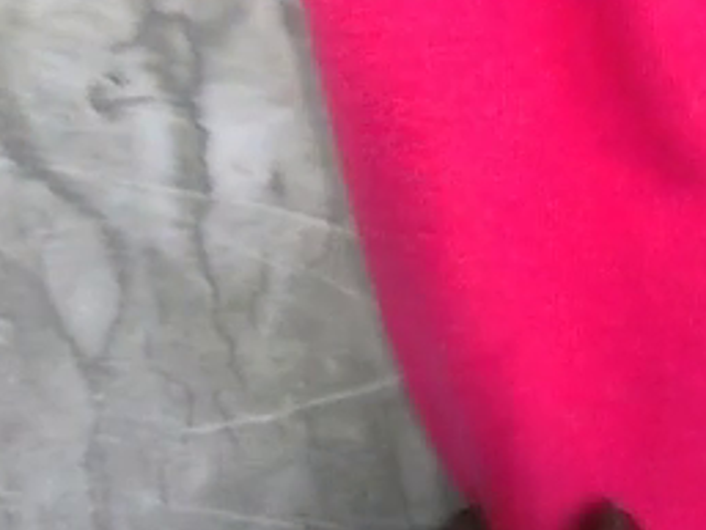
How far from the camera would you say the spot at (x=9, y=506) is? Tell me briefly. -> It's roughly 14.1 centimetres from the lens.
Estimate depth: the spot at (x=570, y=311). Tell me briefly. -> Roughly 13.2 centimetres.
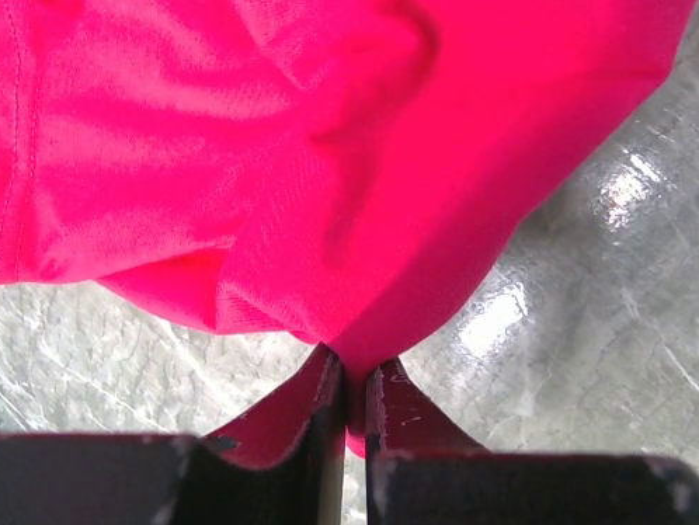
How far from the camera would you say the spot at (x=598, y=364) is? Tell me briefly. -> It's roughly 17.3 centimetres from the lens.
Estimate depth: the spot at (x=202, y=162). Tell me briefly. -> Roughly 17.5 centimetres.
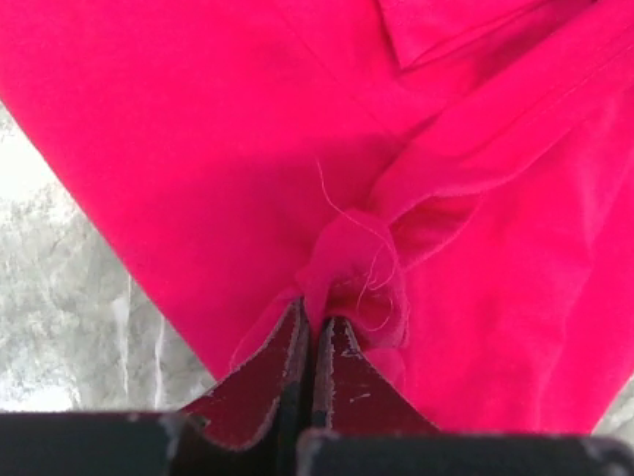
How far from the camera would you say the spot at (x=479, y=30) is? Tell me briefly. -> It's roughly 20.2 centimetres from the lens.
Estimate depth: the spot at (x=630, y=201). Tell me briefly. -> Roughly 23.8 centimetres.
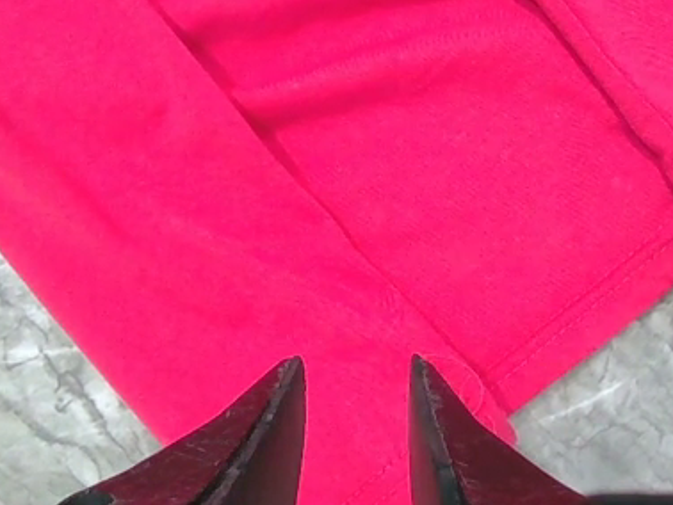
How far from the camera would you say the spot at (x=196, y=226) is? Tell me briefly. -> It's roughly 22.2 centimetres from the lens.
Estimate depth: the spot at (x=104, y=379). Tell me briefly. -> Roughly 22.9 centimetres.
